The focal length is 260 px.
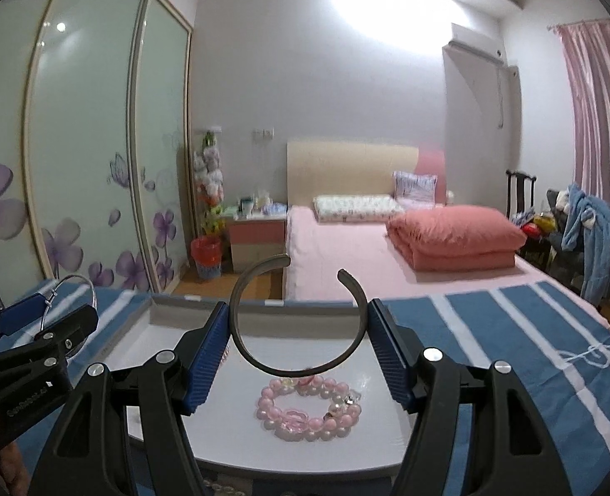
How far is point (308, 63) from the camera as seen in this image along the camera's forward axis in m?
1.80

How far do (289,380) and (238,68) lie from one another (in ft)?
7.76

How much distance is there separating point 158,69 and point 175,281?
162.6cm

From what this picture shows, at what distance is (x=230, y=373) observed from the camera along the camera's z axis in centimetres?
24.2

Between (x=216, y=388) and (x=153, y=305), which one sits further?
(x=153, y=305)

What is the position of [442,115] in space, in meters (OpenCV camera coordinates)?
(1.342, -1.264, 1.980)

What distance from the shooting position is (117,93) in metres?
0.93

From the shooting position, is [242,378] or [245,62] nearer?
[242,378]

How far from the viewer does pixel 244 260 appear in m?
2.02

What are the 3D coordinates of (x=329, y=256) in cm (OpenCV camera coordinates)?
(12.2, 4.3, 129.7)

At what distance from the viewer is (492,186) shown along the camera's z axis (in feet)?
7.29

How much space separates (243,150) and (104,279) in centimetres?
153.0

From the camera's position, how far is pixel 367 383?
23.0 centimetres

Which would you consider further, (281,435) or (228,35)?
(228,35)

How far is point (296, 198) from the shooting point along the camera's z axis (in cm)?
213.9

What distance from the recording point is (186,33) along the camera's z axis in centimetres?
150.4

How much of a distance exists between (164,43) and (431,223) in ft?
7.10
